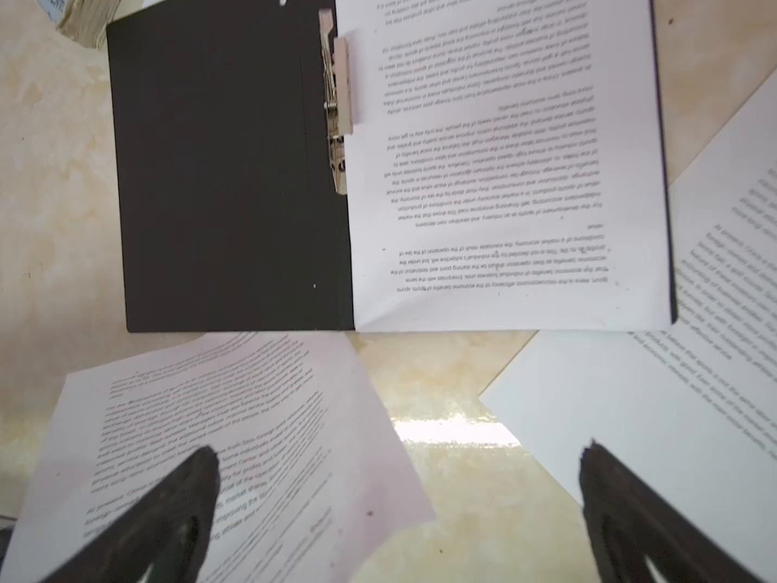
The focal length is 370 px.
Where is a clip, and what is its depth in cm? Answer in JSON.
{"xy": [336, 61], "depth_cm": 28.7}
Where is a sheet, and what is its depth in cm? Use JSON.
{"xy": [759, 410], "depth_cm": 21.2}
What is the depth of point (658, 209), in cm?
22.7
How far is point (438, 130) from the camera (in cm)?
27.4
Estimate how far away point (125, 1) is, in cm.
38.5
